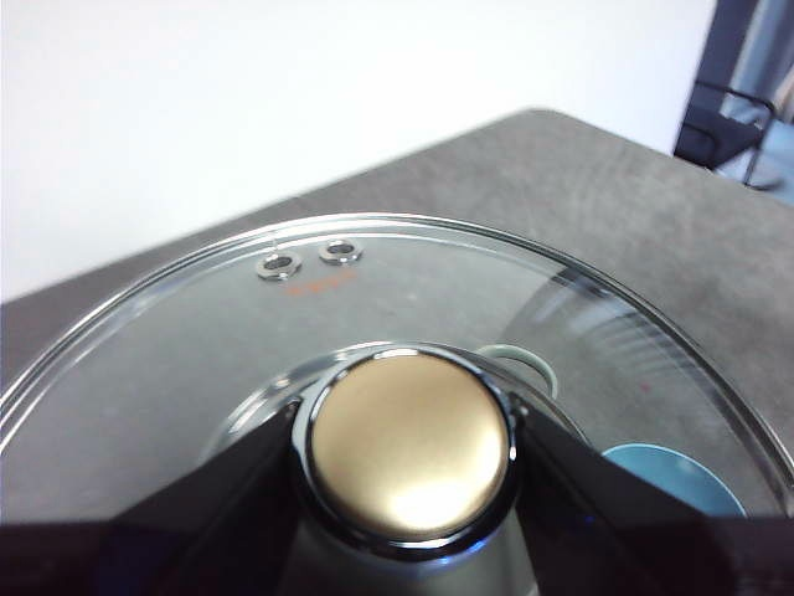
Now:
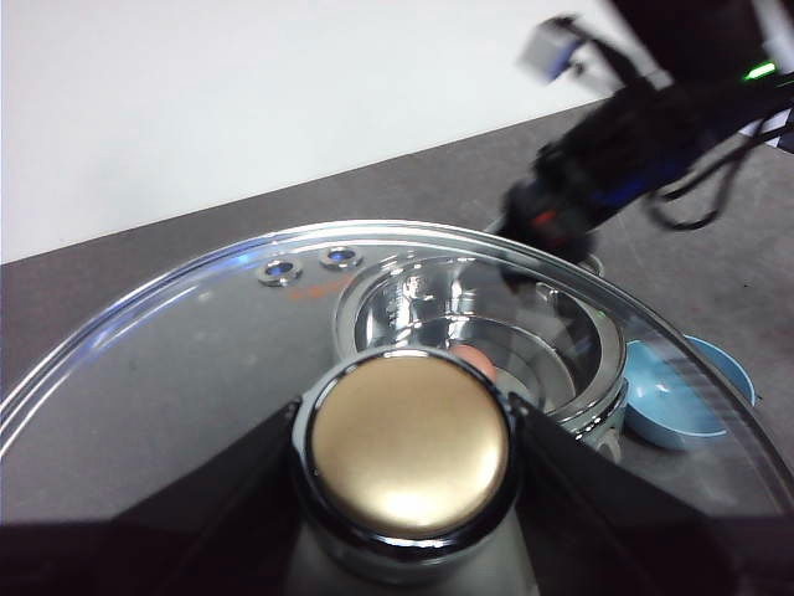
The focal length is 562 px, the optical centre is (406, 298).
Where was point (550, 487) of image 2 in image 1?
on the gripper
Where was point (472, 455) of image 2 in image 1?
moved
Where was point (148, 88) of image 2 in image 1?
out of view
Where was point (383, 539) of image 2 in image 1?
moved
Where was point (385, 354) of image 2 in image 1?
moved
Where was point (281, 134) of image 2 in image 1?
[121, 190]
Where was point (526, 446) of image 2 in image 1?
on the gripper
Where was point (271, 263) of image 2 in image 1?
moved
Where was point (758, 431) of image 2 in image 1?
moved
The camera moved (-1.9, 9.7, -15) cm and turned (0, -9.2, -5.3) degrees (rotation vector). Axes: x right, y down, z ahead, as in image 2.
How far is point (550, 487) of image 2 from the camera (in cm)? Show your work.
Same point in image 1: it moves with the camera, so can't triangulate
Depth ≈ 9.5 cm
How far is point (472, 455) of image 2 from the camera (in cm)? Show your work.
Same point in image 1: it moved, so can't triangulate
Depth ≈ 9.8 cm
